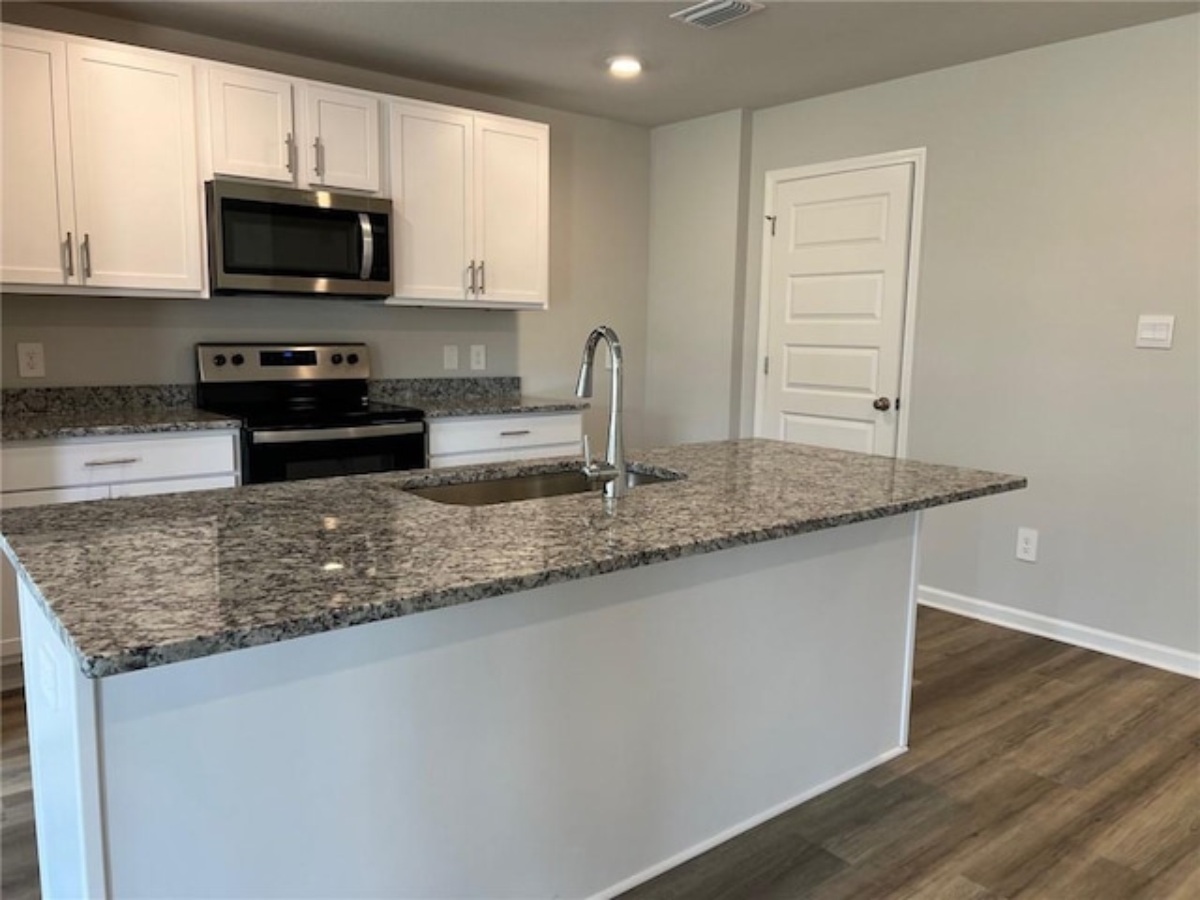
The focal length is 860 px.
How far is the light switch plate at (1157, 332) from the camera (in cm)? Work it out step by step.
Opposite edges: (1136, 331), (1173, 331)
Actual span ≈ 14.0 cm
Span in the image = 1173 - 1136 = 37 px
Distance = focal length * actual span / span in the image = 860 * 14.0 / 37 = 325.4 cm
